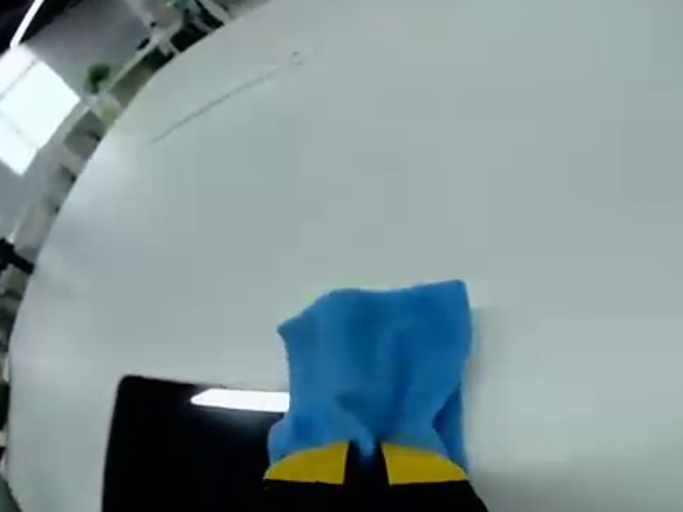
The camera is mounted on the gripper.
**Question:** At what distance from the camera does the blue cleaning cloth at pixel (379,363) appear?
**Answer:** 11.1 cm

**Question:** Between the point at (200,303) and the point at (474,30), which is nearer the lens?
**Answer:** the point at (200,303)

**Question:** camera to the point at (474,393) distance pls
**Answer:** 12.4 cm

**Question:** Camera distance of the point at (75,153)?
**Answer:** 333.2 cm

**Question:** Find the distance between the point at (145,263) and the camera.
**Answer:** 28.9 cm

